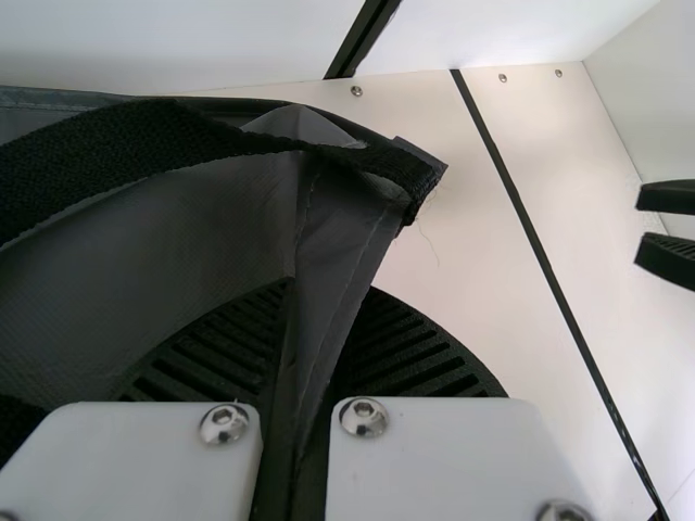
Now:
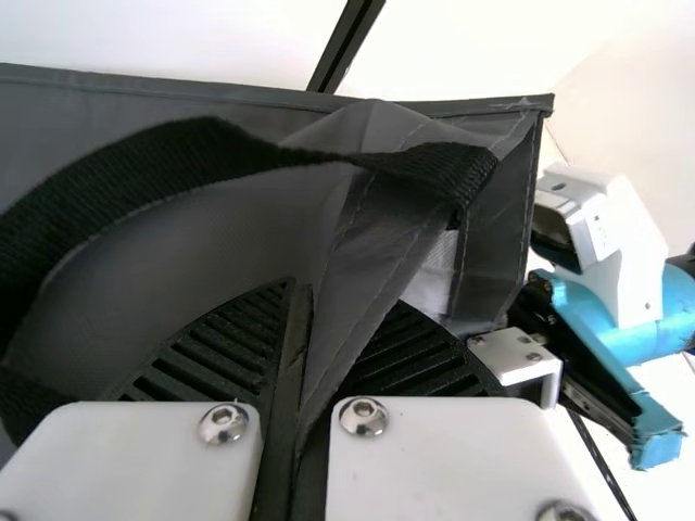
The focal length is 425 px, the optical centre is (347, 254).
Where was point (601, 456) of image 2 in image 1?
[629, 437]
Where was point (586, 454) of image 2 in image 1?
[616, 435]
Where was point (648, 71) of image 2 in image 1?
out of view
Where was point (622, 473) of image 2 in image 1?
[650, 456]
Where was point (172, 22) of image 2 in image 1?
out of view
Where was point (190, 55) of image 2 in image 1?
out of view
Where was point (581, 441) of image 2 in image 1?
[611, 422]
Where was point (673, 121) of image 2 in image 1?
out of view
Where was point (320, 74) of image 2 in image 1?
[363, 18]
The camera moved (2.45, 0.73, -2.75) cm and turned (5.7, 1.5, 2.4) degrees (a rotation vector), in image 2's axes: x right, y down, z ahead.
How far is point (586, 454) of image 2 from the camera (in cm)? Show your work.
In image 1: (616, 435)
Lens distortion: small
Without the rotation = (616, 435) rotated by (-5.7, -1.5, -2.4) degrees = (621, 472)
Shift in x = 621 - 586 = 35 px
Pixels from centre = 621 - 347 = 274 px
Depth = (focal length * move right - pixels from centre * move ahead) / shift = (425 * 2.45 - 274 * (-2.75)) / 35 = (1041.25 - (-753.5)) / 35 = 1794.75 / 35 = 51.3 cm
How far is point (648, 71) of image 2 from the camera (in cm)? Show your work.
In image 1: out of view, so can't triangulate
Depth by eye ≈ 64.0 cm
